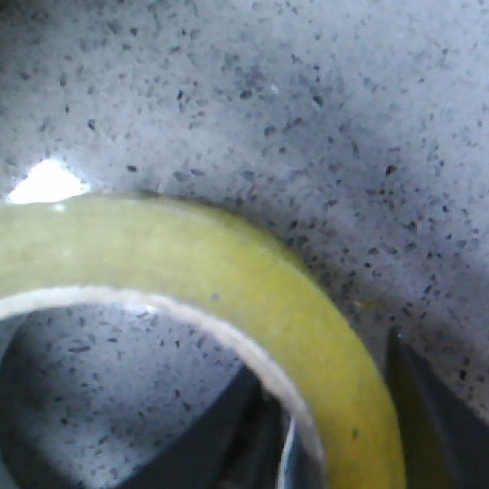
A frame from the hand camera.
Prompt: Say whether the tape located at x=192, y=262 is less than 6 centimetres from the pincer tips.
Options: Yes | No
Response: Yes

